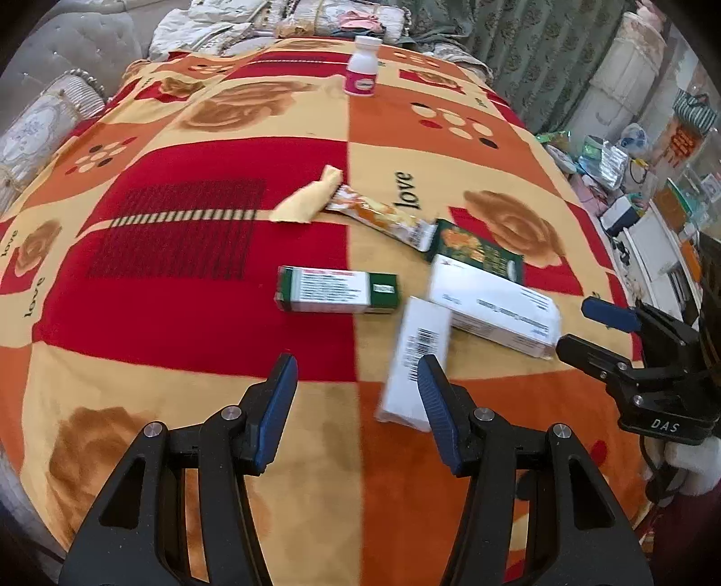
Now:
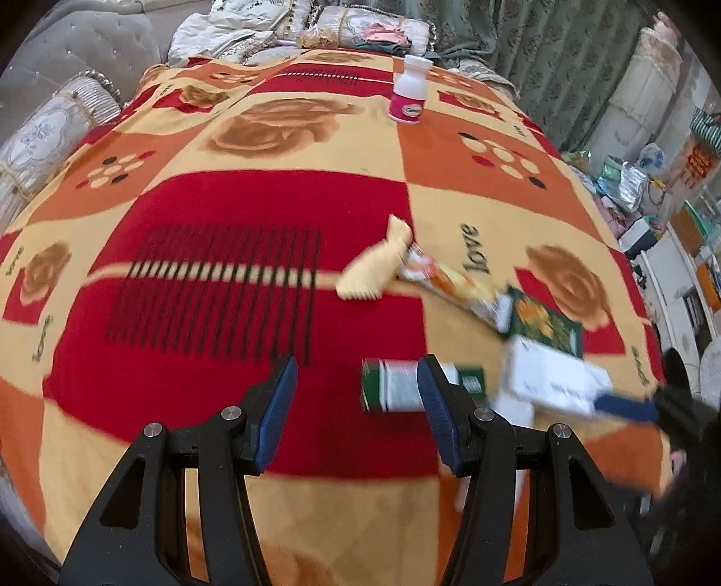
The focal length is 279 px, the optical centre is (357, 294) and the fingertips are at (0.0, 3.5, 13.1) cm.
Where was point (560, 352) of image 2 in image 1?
[494, 276]
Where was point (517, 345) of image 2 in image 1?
[438, 262]
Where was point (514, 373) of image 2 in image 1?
[432, 284]
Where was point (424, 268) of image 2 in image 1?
[350, 201]
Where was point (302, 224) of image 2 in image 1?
[251, 177]
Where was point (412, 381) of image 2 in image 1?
[323, 282]
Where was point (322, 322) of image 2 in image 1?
[256, 245]
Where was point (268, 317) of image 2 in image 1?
[215, 243]
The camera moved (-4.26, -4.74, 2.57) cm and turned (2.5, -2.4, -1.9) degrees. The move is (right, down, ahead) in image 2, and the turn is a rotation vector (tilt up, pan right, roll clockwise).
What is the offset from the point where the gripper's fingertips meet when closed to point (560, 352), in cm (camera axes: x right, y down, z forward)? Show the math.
Match in image 1: (494, 276)
Lens distortion: too large to triangulate
Depth: about 17.4 cm
Right of the camera: about 16.1 cm
Down from the camera: about 4.6 cm
Offset = (right, down, depth) - fingertips = (16.1, 4.6, 17.4) - (0.0, 3.5, 13.1) = (16.1, 1.1, 4.3) cm
Would closing now pinch that exact spot? no
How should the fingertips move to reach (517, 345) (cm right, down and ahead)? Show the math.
Match in image 1: (438, 262)
Lens distortion: too large to triangulate
Depth: about 16.2 cm
Right of the camera: about 10.8 cm
Down from the camera: about 3.4 cm
Offset = (right, down, depth) - fingertips = (10.8, 3.4, 16.2) - (0.0, 3.5, 13.1) = (10.8, -0.1, 3.1) cm
Would closing now pinch that exact spot? no
